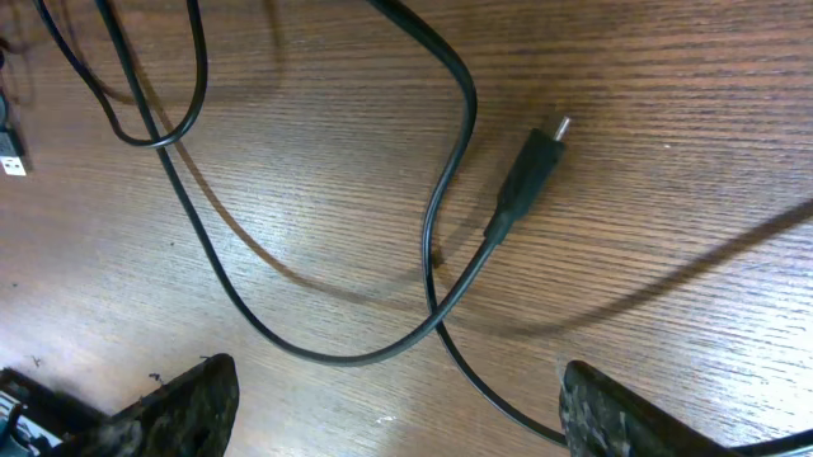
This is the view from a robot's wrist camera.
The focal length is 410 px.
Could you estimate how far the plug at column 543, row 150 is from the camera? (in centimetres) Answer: 11.6 centimetres.
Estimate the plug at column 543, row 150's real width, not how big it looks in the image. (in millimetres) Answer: 11 millimetres, roughly.
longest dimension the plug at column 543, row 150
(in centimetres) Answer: around 4.2 centimetres
